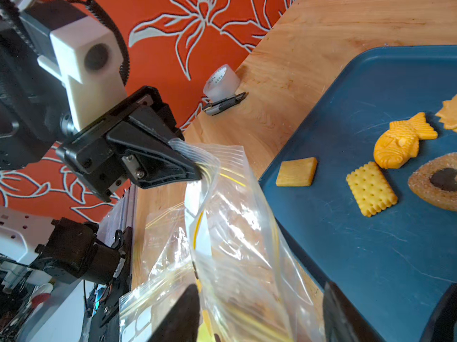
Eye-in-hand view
wrist view, how much up or down to line the jaws with the dark blue tray seen at 407,74? A rough figure will do. Answer in a sentence.
Answer: For the arm to point straight at the dark blue tray seen at 407,74, its up/down shift in the gripper's own frame is 5 centimetres up.
How far forward is the dark blue tray seen at 407,74, measured from the fingertips along where the gripper points? A rough figure will do. Answer in a sentence.
Answer: Counting only the direction the gripper points, the dark blue tray seen at 407,74 is ahead of the jaw tips by 24 centimetres.
So is the dark blue tray seen at 407,74 left of the fingers, or right of them? Answer in a sentence.
Answer: Horizontally, the dark blue tray seen at 407,74 is offset from the gripper to the right.
